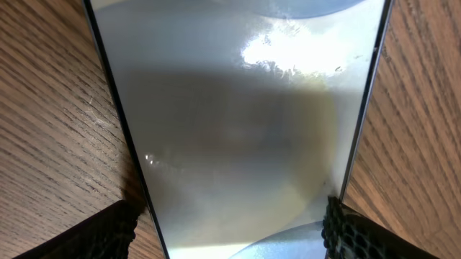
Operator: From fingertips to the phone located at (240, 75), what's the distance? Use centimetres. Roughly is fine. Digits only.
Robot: 6
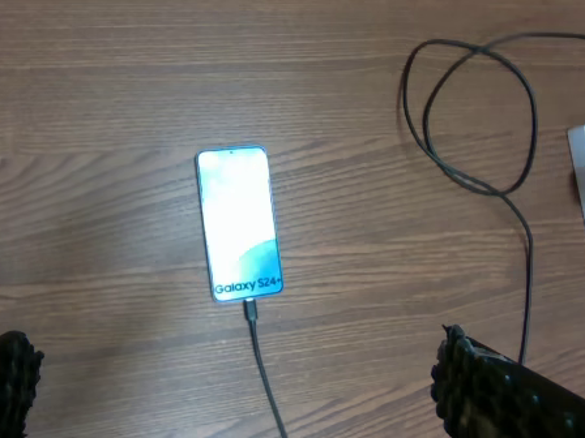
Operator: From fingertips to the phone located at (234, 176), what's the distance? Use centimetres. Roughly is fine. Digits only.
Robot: 36
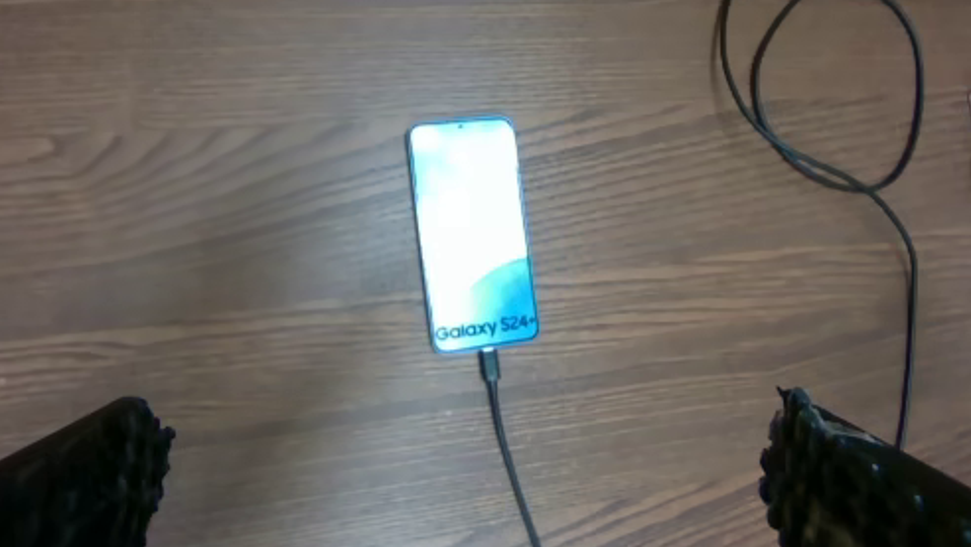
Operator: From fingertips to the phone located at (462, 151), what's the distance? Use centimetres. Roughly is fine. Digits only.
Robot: 36
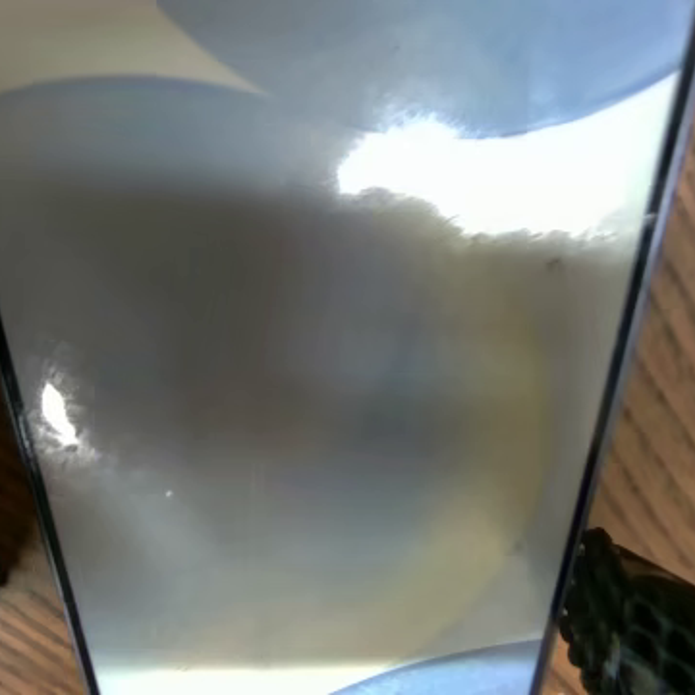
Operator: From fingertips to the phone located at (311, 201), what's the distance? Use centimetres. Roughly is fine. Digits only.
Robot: 6
